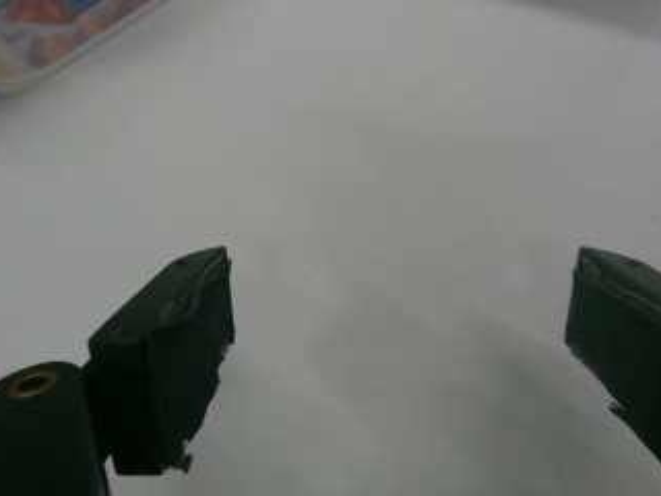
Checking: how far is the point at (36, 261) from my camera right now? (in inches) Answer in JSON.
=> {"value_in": 6.1}
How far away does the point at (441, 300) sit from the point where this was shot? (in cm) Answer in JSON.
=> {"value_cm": 12.9}
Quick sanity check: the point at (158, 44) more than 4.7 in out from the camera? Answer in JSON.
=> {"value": true}
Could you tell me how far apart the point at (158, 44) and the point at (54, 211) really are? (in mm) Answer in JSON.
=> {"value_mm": 88}
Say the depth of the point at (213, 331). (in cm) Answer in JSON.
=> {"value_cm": 8.3}
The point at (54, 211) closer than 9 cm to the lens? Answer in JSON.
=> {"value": false}
